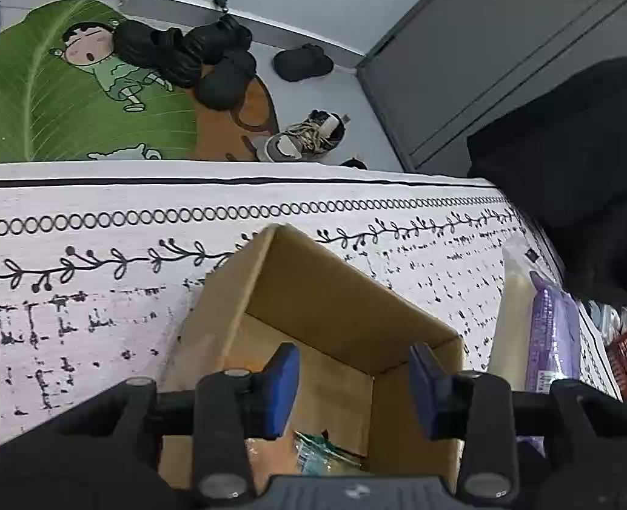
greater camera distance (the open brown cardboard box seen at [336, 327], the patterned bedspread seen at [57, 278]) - The open brown cardboard box
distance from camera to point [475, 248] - 53cm
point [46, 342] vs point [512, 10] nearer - Point [46, 342]
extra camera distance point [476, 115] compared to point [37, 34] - 43cm
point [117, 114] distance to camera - 87cm
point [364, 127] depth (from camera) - 144cm
